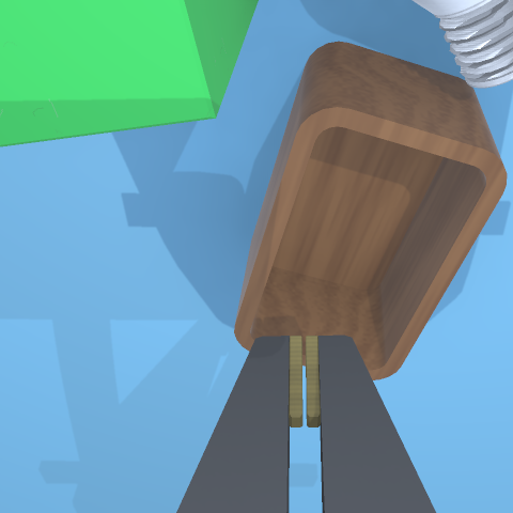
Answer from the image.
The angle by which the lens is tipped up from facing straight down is 39°.
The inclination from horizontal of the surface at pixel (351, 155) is 0°.
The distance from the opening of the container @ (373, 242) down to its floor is 31 millimeters.
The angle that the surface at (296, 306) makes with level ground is 90°.
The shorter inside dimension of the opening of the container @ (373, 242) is 35 millimeters.
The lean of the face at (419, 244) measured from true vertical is 0°.
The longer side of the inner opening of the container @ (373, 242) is 62 millimeters.
